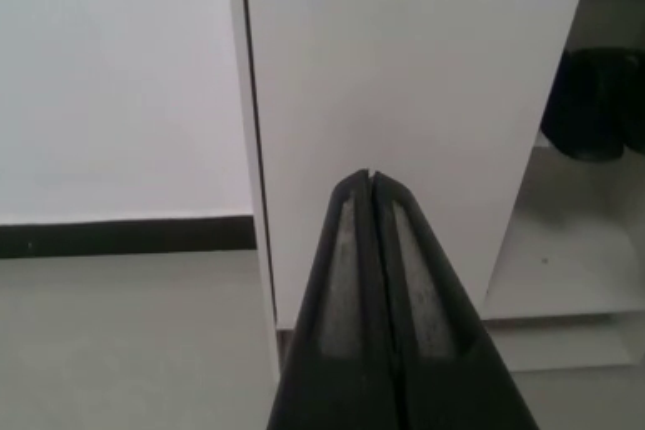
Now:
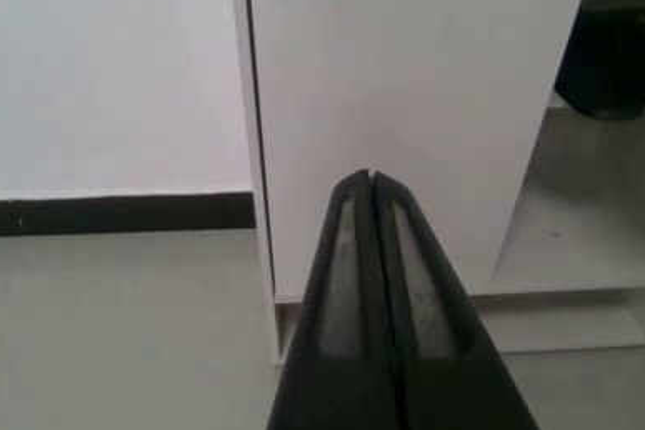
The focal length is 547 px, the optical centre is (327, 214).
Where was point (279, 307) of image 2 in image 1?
[280, 331]
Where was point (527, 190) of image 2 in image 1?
[519, 212]
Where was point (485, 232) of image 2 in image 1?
[475, 264]
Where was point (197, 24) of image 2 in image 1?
[201, 60]
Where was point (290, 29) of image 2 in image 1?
[292, 87]
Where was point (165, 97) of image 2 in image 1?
[170, 128]
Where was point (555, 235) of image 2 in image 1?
[544, 261]
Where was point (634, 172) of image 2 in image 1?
[619, 199]
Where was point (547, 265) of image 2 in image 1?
[535, 291]
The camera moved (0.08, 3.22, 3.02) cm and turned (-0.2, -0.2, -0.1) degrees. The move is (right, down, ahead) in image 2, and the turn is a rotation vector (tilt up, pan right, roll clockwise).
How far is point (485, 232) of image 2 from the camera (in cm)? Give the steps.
Same point in image 1: (475, 264)
Lens distortion: small
Without the rotation = (475, 264) rotated by (0.2, 0.2, 0.1) degrees = (477, 262)
Shift in y = 262 - 232 = 30 px
Pixels from centre = 262 - 214 = 48 px
Depth = (focal length · move down - pixels from centre · move ahead) / shift = (547 · 3.22 - 48 · 3.02) / 30 = (1761.34 - 144.96) / 30 = 1616.38 / 30 = 53.9 cm
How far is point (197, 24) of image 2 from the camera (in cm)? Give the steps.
Same point in image 1: (201, 60)
Lens distortion: small
Without the rotation = (201, 60) rotated by (0.2, 0.2, 0.1) degrees = (203, 58)
Shift in y = 58 - 24 = 34 px
Pixels from centre = 58 - 214 = -156 px
Depth = (focal length · move down - pixels from centre · move ahead) / shift = (547 · 3.22 - (-156) · 3.02) / 34 = (1761.34 - (-471.12)) / 34 = 2232.46 / 34 = 65.7 cm
